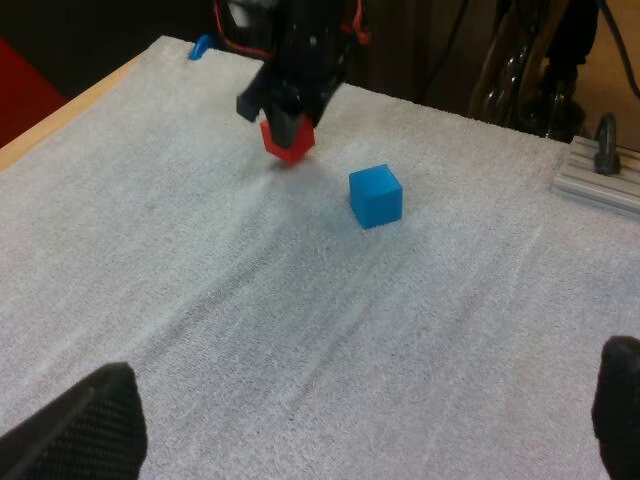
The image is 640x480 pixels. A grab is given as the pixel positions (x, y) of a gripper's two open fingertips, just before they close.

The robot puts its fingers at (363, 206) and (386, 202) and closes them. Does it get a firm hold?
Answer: No

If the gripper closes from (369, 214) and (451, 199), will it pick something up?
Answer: No

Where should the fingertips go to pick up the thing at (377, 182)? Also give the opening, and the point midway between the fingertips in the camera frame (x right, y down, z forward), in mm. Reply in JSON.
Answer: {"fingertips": [[345, 212], [404, 196]], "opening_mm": 62, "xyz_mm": [42, -46, 599]}

